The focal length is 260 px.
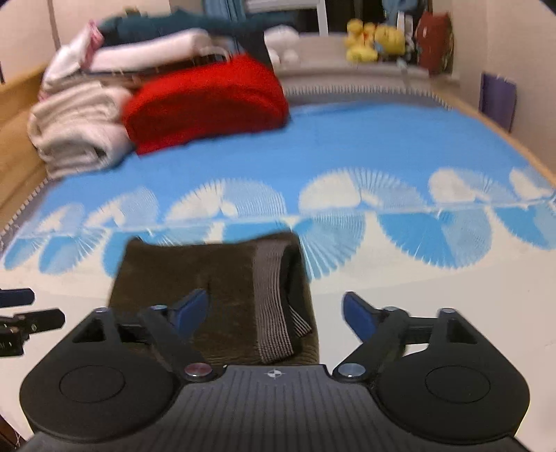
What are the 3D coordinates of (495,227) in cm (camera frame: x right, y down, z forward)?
(45.6, -1.3, 39.9)

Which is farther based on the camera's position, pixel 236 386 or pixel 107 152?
pixel 107 152

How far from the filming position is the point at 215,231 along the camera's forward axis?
502 millimetres

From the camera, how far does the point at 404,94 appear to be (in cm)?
106.7

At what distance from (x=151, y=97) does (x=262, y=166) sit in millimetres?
456

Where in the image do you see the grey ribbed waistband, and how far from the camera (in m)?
[271, 306], 0.283 m

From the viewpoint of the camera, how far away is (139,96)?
0.737 m

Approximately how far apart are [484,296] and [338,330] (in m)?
0.251

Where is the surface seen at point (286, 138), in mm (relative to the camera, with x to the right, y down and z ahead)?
(31, -294, 767)

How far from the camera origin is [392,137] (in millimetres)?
709

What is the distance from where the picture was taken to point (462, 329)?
0.069 metres

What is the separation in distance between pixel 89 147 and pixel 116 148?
14.9 centimetres

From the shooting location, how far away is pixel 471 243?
388 mm

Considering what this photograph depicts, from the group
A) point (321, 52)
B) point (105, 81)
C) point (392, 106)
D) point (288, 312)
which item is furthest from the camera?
point (321, 52)

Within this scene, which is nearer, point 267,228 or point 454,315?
point 454,315

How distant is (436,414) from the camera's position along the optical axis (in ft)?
0.122

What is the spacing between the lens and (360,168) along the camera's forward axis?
60.0 cm

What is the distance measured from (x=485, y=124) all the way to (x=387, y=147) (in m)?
0.563
